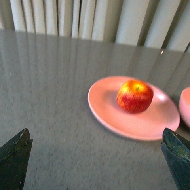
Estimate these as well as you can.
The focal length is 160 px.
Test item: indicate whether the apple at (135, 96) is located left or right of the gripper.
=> Right.
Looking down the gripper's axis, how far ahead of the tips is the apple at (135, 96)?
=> 7.3 inches.
